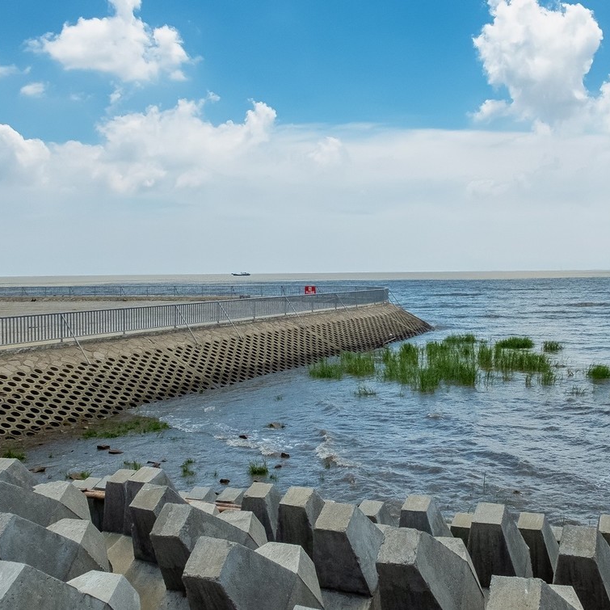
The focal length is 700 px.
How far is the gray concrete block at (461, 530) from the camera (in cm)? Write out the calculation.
Edges: (464, 512), (464, 544)
Physical size: about 26.9 cm
Apparent size = 544 - 512 = 32 px
Depth = focal length * physical size / apparent size = 700 * 26.9 / 32 = 588.4 cm
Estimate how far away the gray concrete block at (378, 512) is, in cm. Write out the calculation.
Edges: (359, 503), (394, 524)
Physical size: about 34.7 cm
Apparent size = sqrt((394 - 359)^2 + (524 - 503)^2) = 41 px
Depth = focal length * physical size / apparent size = 700 * 34.7 / 41 = 592.4 cm
